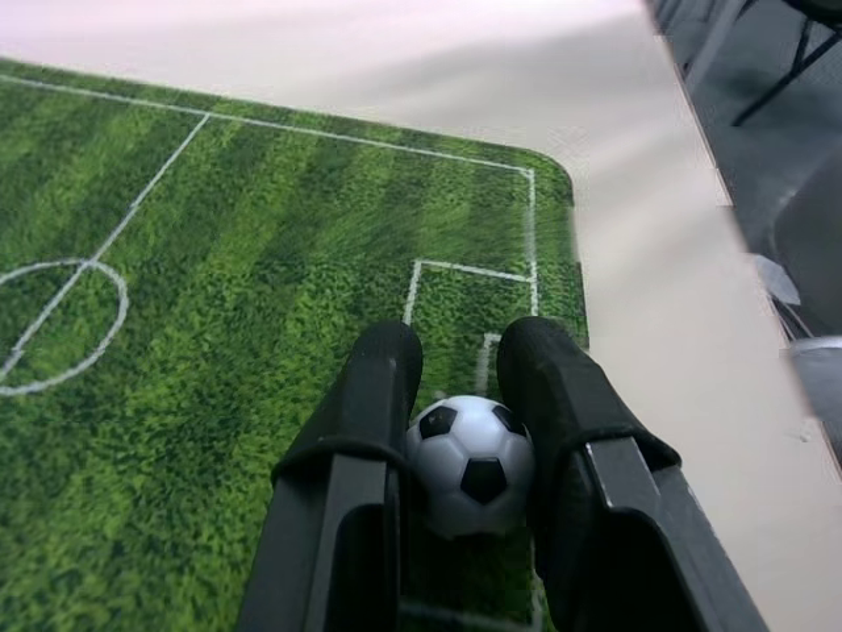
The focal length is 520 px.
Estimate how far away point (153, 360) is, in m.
0.104
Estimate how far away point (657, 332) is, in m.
0.120
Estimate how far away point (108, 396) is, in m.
0.099
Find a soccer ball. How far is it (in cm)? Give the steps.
Pixel: (470, 464)
Edges: (453, 396), (493, 533)
Size in pixels = sqrt((493 - 453)**2 + (533 - 396)**2) = 143 px
Actual size ~ 2.2 cm
Depth = focal length * actual size / size in pixels = 520 * 2.2 / 143 = 8.0 cm
